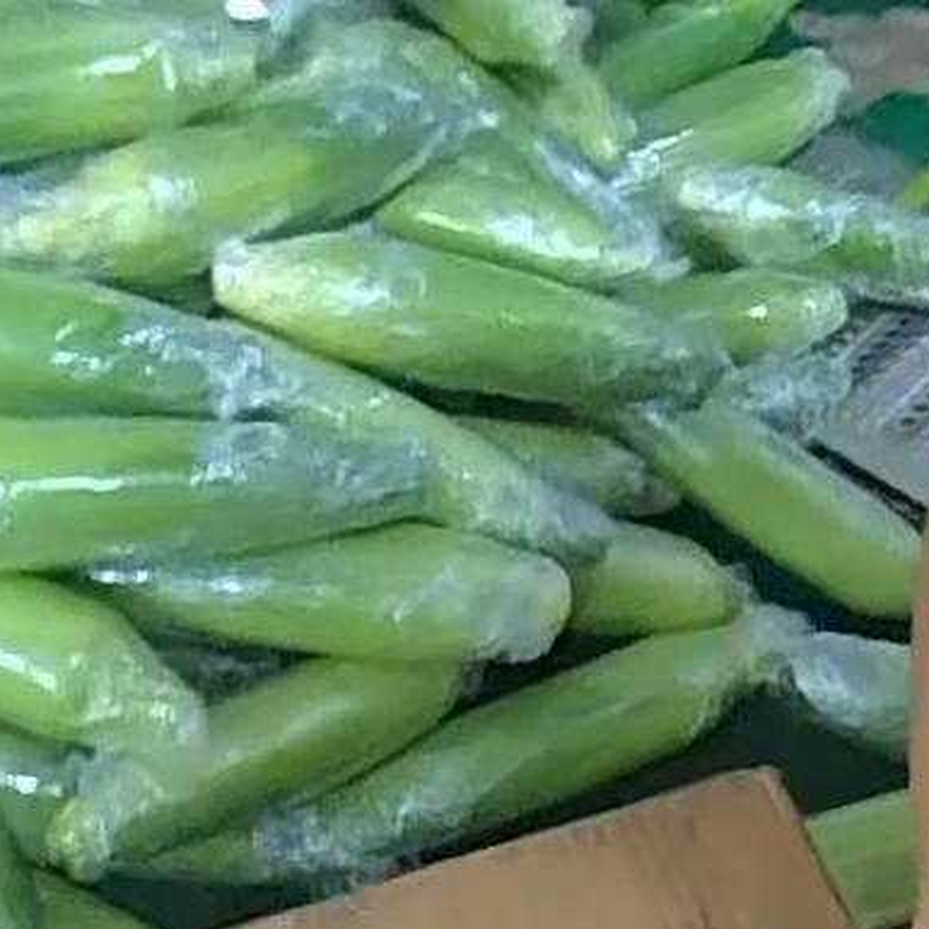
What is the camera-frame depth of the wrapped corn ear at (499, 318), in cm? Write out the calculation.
Opposite edges: (217, 254), (704, 390)
Real size across the view ≈ 23.3 cm
Apparent size = √((704 − 217)² + (390 − 254)²) = 506 px
Focal length ≈ 1430 px
Distance = focal length × real size / apparent size = 1430 × 23.3 / 506 = 65.8 cm
